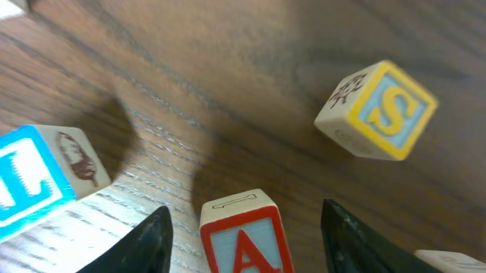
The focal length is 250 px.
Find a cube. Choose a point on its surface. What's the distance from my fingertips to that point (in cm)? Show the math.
Where the fingertips would meet: at (240, 225), depth ~ 9.5 cm
Cube: at (53, 173), depth ~ 8.1 cm
Forward = object depth - fingertip depth = 8.1 - 9.5 = -1.4 cm
Right of the fingertips ~ -6.2 cm
Down from the fingertips ~ -2.2 cm
Total distance = sqrt(forward**2 + right**2 + down**2) = sqrt((-1.4)**2 + (-6.2)**2 + (-2.2)**2) = 6.7 cm
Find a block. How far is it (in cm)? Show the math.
Pixel: (241, 228)
Opposite edges: (204, 248), (282, 228)
Size in the image = sqrt((282 - 204)**2 + (248 - 228)**2) = 81 px
Actual size ~ 2.9 cm
Depth = focal length * actual size / size in the image = 250 * 2.9 / 81 = 9.0 cm
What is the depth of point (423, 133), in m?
0.131
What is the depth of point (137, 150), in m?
0.114
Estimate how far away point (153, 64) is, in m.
0.115
